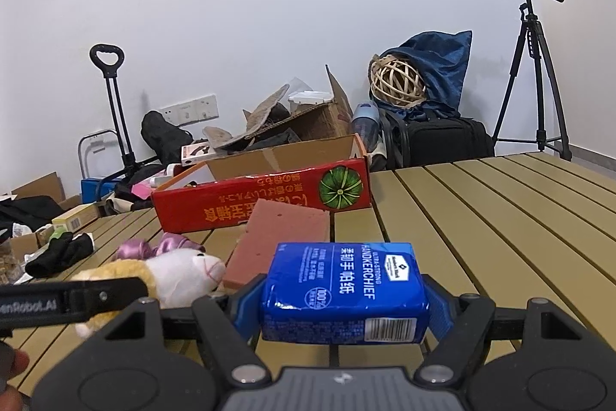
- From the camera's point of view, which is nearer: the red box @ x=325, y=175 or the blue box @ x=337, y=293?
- The blue box
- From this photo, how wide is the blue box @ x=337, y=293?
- 0.064 m
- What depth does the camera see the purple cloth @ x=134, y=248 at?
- 0.220 m
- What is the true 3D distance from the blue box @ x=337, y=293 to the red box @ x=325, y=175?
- 0.310 m
